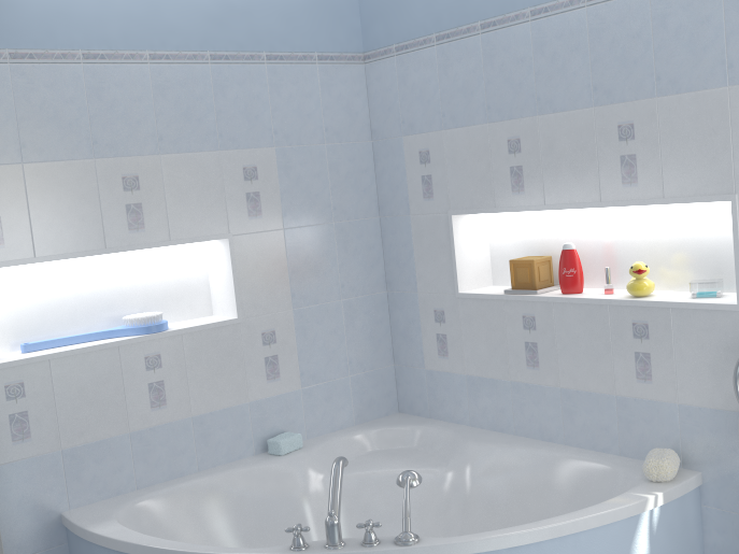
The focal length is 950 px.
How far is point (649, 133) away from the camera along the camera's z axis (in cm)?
306

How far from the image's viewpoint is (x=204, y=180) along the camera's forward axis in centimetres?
369

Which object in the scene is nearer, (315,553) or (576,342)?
(315,553)

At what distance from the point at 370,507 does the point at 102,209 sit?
1.52 metres

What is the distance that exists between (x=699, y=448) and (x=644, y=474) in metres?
0.21

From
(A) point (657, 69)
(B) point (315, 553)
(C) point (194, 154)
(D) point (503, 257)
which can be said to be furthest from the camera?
(D) point (503, 257)

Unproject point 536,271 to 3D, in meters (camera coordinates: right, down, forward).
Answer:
(0.63, -0.02, 3.59)

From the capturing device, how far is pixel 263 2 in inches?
151

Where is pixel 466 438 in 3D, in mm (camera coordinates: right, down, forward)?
(384, 640, 3775)

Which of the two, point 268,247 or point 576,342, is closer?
point 576,342

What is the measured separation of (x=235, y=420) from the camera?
12.4 feet

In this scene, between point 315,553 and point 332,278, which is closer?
point 315,553

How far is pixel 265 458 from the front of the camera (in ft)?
12.4

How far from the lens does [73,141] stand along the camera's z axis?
133 inches

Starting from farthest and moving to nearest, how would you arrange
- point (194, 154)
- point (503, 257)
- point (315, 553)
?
point (503, 257) → point (194, 154) → point (315, 553)

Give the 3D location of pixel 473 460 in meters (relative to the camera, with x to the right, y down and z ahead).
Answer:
(0.40, 0.70, 3.63)

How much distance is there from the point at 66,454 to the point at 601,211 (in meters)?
2.11

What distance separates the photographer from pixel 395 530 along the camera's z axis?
3698 millimetres

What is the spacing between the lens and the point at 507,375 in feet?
12.2

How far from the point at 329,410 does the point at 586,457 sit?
1.17m

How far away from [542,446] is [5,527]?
75.1 inches

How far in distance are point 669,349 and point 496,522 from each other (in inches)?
37.0

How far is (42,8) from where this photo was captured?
3300 millimetres
